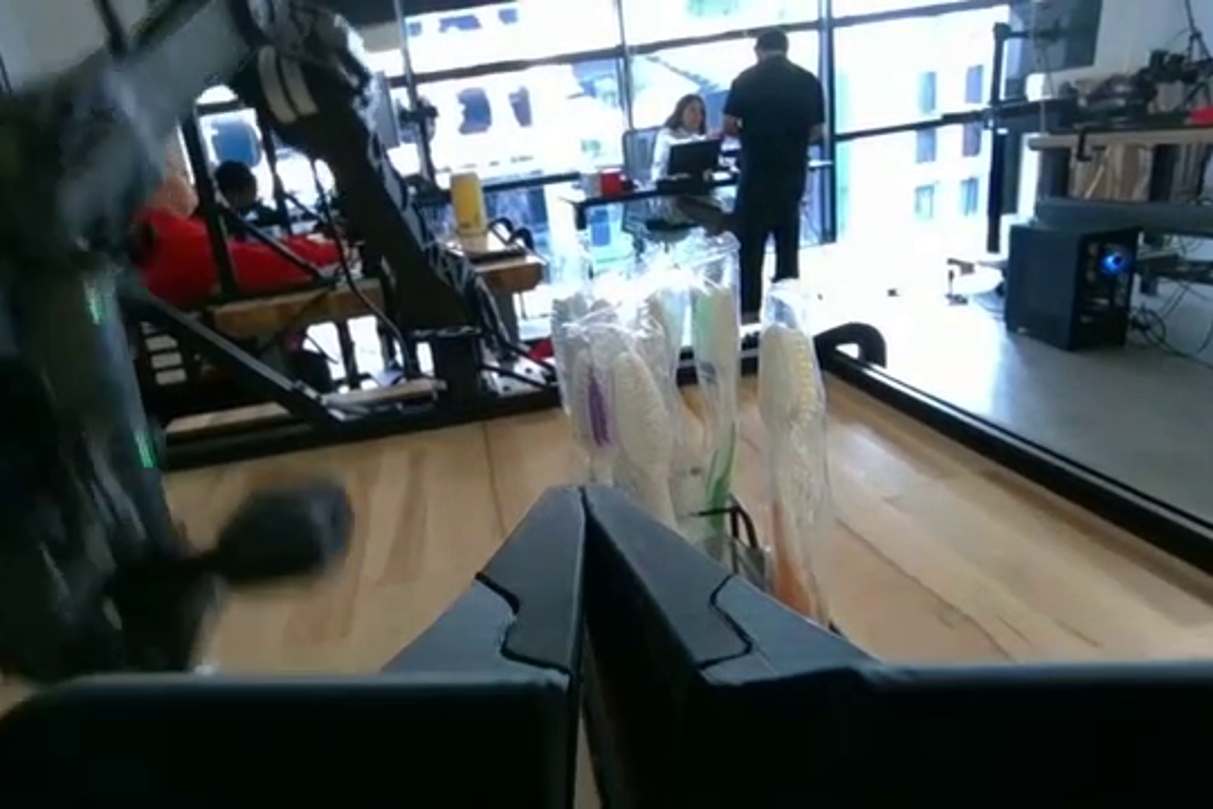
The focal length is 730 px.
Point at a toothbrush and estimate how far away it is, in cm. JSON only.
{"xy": [791, 394], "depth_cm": 21.9}
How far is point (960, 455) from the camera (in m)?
0.524
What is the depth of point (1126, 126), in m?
2.904
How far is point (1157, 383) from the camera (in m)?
2.508
